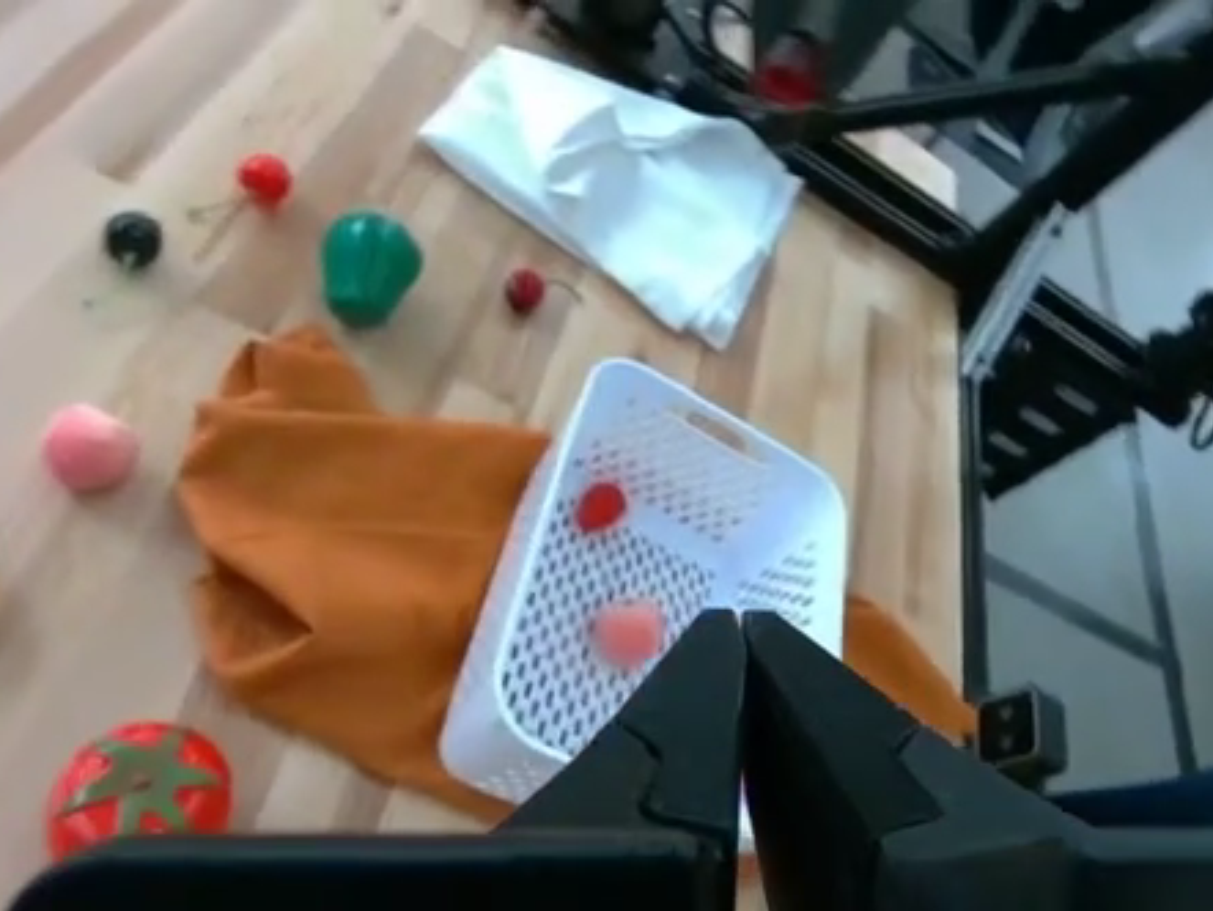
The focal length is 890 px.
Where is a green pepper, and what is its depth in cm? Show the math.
Pixel: (371, 256)
Edges: (371, 212), (371, 325)
Span in pixels = 325 - 212 = 113 px
True span: about 5.5 cm
Distance = focal length * true span / span in pixels = 890 * 5.5 / 113 = 43.3 cm
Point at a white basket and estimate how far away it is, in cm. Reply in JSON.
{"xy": [731, 533], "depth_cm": 49.1}
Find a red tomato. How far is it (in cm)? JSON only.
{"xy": [146, 783], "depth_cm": 28.2}
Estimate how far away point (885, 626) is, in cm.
49.5
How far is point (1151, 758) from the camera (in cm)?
208.5
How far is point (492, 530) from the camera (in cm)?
43.1
